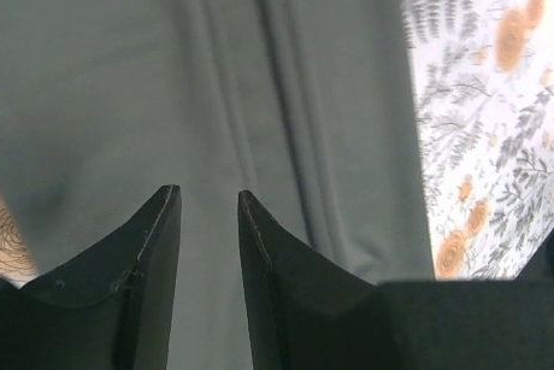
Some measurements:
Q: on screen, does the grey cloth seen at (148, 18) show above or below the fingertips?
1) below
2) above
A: 2)
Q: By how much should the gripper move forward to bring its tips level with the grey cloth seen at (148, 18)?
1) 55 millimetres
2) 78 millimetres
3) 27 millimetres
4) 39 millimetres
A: 2)
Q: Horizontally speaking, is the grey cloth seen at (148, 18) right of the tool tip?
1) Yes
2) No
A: 2)
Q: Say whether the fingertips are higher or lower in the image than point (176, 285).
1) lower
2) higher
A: 2)
